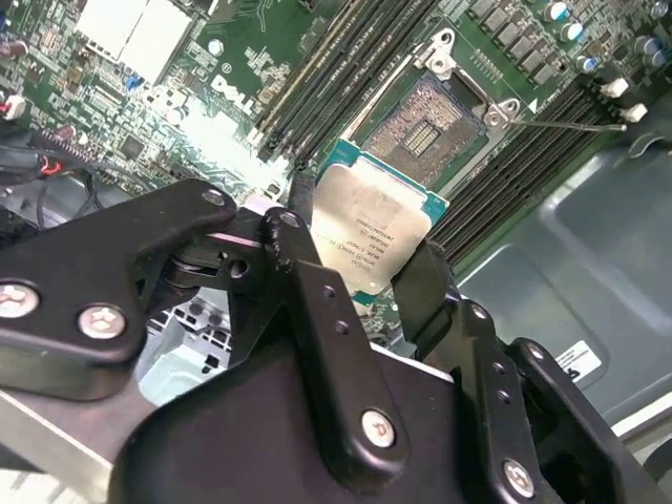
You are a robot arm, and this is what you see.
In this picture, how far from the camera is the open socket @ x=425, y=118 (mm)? The camera is 244 mm from the open socket @ x=425, y=118.
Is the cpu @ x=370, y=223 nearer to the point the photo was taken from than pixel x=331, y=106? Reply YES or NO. YES
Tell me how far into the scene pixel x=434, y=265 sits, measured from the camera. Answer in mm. Somewhere near 138 mm.
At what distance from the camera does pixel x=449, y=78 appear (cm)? 23.5 cm from the camera.
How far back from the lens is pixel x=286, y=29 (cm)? Around 22.3 cm.
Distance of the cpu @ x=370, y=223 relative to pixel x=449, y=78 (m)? About 0.135 m apart.
